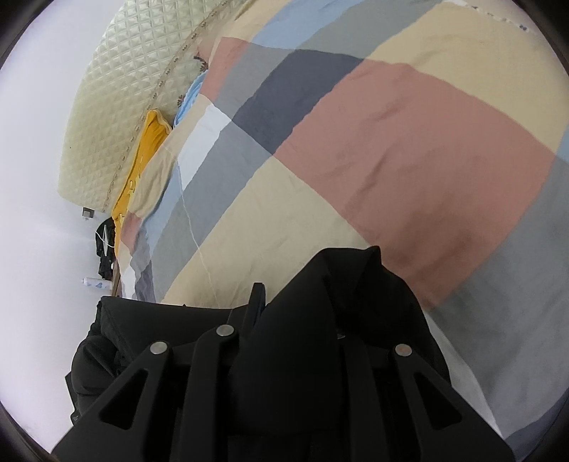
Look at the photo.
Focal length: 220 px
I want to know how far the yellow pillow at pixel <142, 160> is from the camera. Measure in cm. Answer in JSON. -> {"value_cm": 60.2}
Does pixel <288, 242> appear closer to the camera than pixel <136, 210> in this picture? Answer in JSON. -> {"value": true}
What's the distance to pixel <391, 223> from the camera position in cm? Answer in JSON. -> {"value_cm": 15.2}
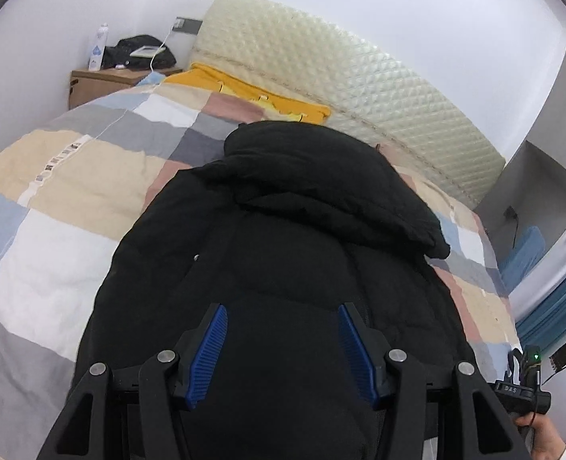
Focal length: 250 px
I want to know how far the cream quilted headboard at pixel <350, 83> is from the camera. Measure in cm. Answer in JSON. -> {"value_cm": 89.8}
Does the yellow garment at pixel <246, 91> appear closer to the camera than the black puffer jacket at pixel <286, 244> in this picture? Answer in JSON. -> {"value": false}
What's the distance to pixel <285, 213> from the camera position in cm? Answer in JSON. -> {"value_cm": 36.5}
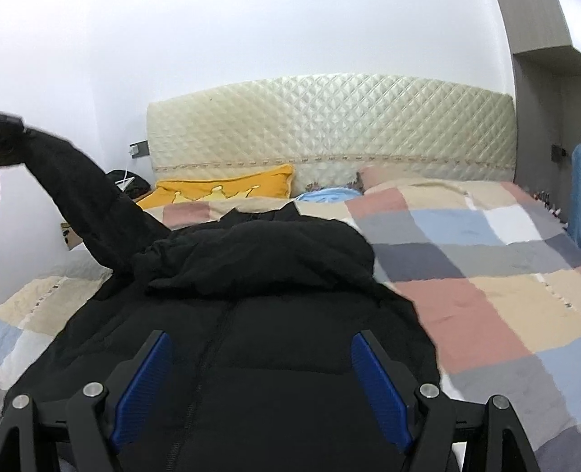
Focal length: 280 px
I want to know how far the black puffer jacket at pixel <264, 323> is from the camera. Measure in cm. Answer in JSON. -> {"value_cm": 36.1}
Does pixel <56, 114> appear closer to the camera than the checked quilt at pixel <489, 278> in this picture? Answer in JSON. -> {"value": false}
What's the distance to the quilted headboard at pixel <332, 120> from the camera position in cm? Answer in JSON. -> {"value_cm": 103.9}
